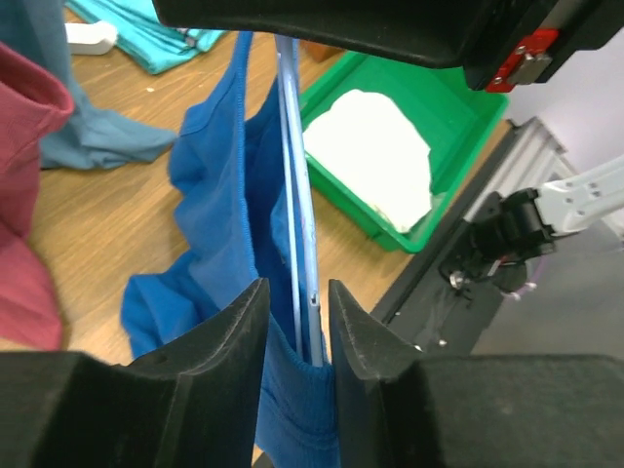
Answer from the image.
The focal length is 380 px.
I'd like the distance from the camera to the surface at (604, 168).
396 millimetres
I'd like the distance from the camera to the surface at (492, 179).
666 millimetres
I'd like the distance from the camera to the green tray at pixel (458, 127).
667 millimetres
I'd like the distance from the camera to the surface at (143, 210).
443 millimetres
